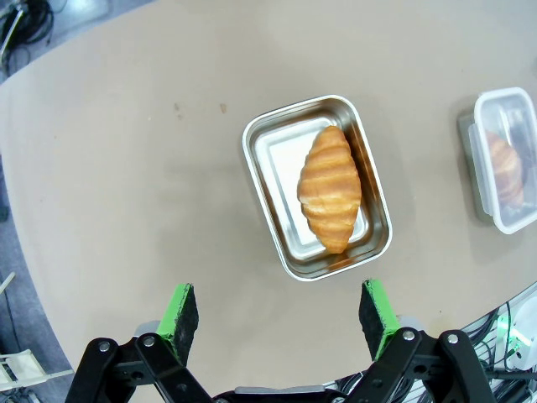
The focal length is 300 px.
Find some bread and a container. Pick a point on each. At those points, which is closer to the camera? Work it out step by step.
Bread: pixel (329, 185), depth ≈ 32.2 cm
Container: pixel (278, 138), depth ≈ 35.6 cm
Compare the depths: 32.2 < 35.6
Closer to the camera: bread
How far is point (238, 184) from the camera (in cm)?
36.2
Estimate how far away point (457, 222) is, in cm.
37.4
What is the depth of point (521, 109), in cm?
32.8
